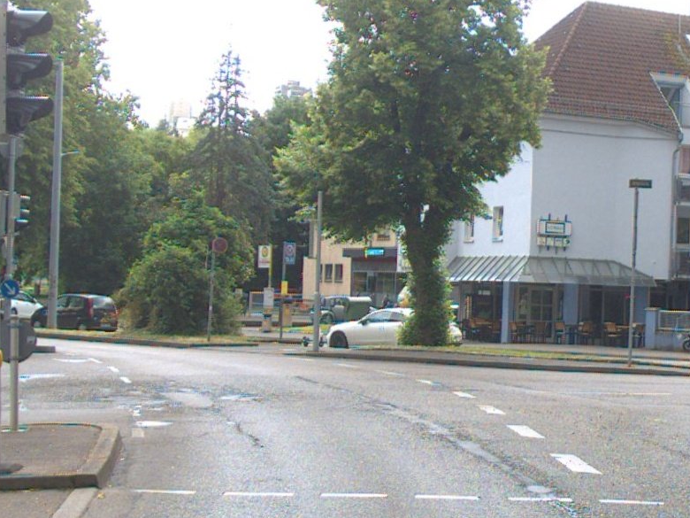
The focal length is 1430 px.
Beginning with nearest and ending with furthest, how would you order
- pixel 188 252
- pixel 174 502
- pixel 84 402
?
1. pixel 174 502
2. pixel 84 402
3. pixel 188 252

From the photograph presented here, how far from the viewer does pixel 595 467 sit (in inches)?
501

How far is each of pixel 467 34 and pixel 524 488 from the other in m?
27.0

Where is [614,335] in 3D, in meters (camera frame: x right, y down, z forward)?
(10.18, 2.76, 53.46)

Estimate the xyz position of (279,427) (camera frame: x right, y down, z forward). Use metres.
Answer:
(-0.72, 1.79, 16.13)

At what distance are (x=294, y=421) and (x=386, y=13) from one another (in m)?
21.6

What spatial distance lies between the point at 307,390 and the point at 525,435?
22.2 ft

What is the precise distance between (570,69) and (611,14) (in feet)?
18.6

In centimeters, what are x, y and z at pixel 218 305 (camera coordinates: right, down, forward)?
(-391, 140, 4531)

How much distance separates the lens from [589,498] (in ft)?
35.2

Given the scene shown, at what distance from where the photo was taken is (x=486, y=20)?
35.8m

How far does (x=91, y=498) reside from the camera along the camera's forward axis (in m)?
10.3

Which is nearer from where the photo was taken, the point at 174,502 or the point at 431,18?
the point at 174,502

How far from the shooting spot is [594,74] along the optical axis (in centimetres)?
5944

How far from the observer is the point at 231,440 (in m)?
14.8

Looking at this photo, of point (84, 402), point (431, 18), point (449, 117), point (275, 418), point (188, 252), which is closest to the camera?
point (275, 418)

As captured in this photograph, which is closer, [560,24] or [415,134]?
[415,134]

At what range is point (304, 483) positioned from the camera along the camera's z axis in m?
11.3

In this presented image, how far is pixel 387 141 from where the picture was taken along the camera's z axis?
3840 centimetres

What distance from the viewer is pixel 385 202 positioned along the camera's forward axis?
37.9m

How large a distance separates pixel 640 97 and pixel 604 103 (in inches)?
84.6

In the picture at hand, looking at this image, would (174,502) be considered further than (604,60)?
No

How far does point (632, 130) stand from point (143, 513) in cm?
5006
